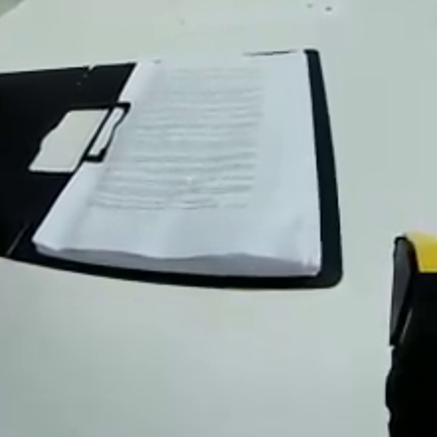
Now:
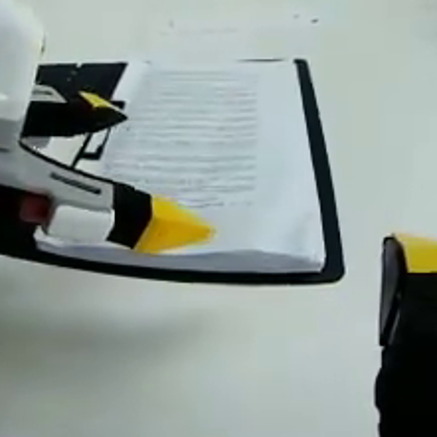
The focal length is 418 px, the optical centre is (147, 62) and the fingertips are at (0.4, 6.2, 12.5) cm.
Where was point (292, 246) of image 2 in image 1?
[285, 250]
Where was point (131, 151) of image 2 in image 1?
[132, 152]
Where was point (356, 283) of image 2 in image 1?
[354, 287]
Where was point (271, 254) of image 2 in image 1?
[263, 257]
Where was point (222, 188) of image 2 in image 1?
[218, 189]
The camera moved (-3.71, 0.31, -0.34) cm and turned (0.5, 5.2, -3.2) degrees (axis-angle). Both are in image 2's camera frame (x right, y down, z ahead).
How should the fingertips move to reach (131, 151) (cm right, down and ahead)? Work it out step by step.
Match in image 1: (132, 152)
Lens distortion: small
Corrected for the turn = (132, 152) rotated by (-0.5, -5.2, 3.2) degrees = (89, 155)
Shift in x = 89 - 131 = -42 px
Pixels from centre = 89 - 147 = -58 px
Depth = (focal length * move right - pixels from centre * move ahead) / shift = (418 * (-3.71) - (-58) * (-0.34)) / (-42) = (-1550.78 - 19.72) / (-42) = -1570.5 / (-42) = 37.4 cm
Right of the camera ~ -1.5 cm
Down from the camera ~ 8.1 cm
Offset = (right, down, depth) - fingertips = (-1.5, 8.1, 37.4) - (0.4, 6.2, 12.5) = (-1.9, 1.9, 24.9) cm
Between the fingers? no
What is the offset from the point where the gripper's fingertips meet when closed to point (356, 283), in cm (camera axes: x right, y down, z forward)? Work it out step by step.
Match in image 1: (354, 287)
Lens distortion: too large to triangulate
Estimated depth ~ 22.6 cm
Right of the camera ~ 14.0 cm
Down from the camera ~ 14.8 cm
Offset = (right, down, depth) - fingertips = (14.0, 14.8, 22.6) - (0.4, 6.2, 12.5) = (13.6, 8.6, 10.1) cm
Between the fingers? no
